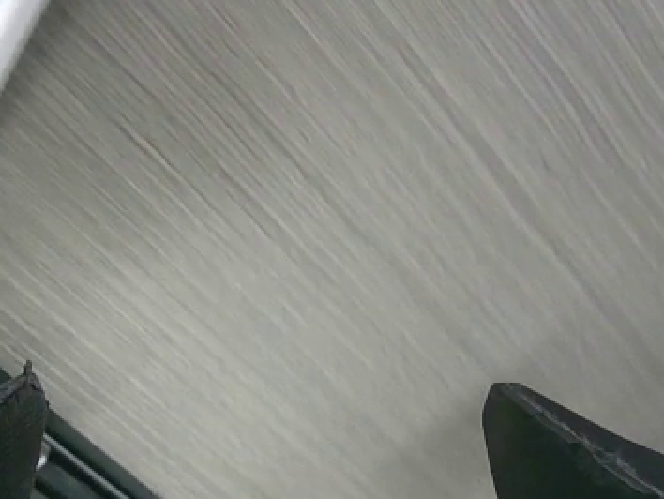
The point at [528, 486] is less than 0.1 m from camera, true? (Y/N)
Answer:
N
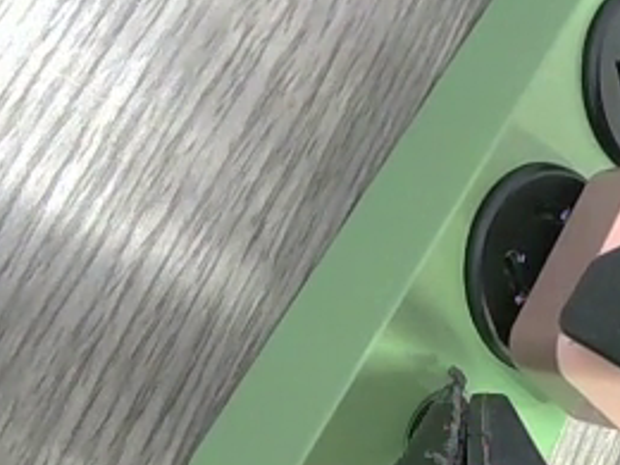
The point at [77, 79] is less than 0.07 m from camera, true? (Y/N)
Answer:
N
